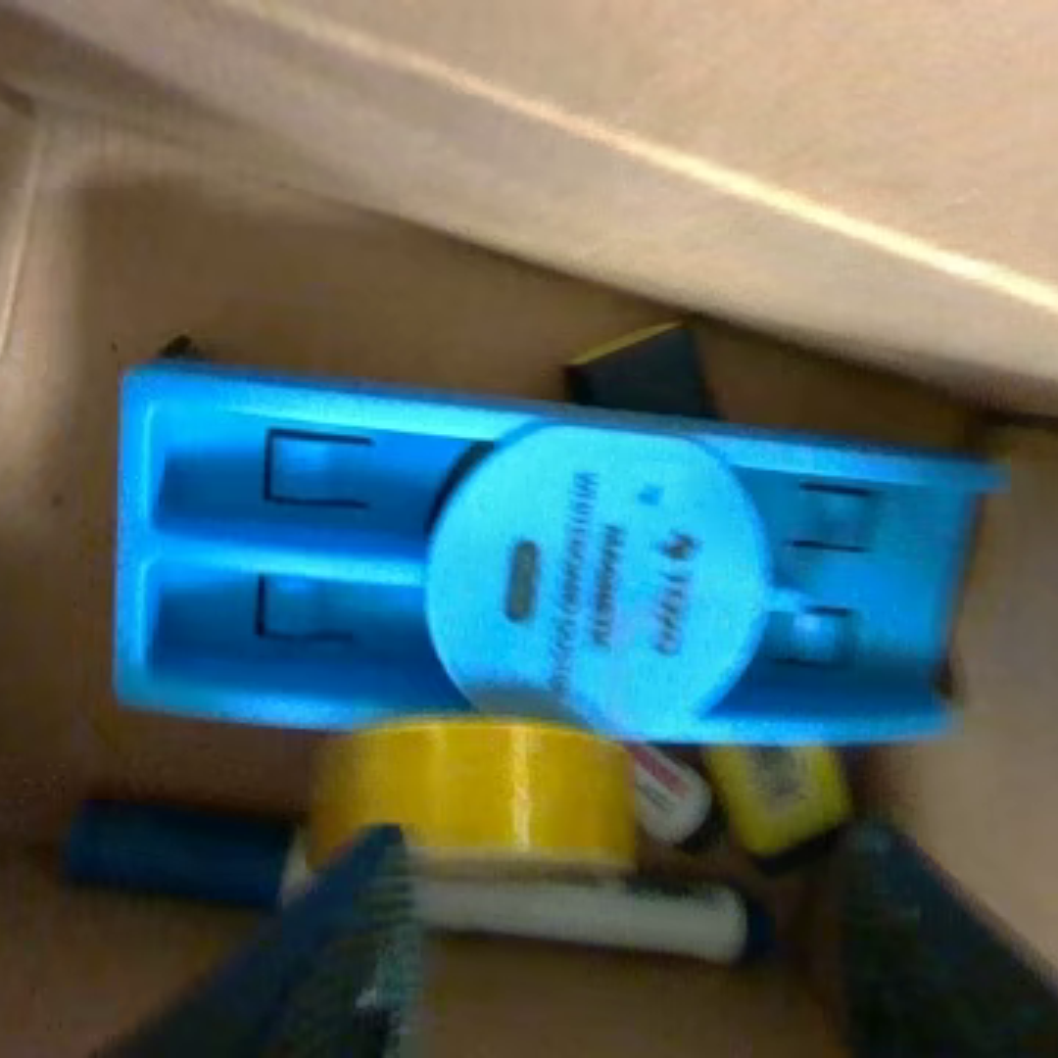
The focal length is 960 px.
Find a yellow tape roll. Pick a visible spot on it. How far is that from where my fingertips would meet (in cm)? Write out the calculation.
Where the fingertips would meet: at (629, 869), depth ≈ 9.5 cm
Yellow tape roll: at (506, 792), depth ≈ 13.9 cm
Ahead = object depth - fingertip depth = 13.9 - 9.5 = 4.4 cm
Right of the fingertips ≈ -1.8 cm
Down from the fingertips ≈ 0.4 cm
Straight-line distance = √(ahead² + right² + down²) = √(4.4² + (-1.8)² + 0.4²) = 4.8 cm
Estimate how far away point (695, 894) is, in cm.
19.5
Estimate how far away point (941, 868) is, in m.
0.176
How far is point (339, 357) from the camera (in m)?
0.173
